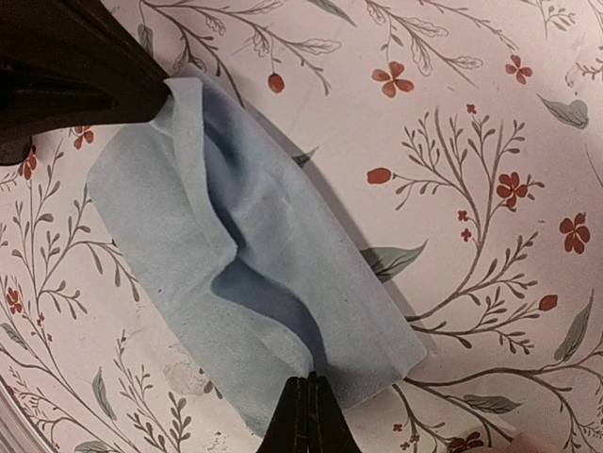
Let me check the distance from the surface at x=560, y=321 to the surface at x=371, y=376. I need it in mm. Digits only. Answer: 80
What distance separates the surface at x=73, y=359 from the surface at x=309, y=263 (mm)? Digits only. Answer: 126
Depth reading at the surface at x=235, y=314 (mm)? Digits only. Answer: 108
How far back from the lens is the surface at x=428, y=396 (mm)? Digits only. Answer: 101
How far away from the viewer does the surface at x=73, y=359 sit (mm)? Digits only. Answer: 119
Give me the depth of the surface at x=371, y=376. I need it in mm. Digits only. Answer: 100
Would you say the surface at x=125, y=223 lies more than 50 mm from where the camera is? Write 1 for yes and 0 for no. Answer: 1
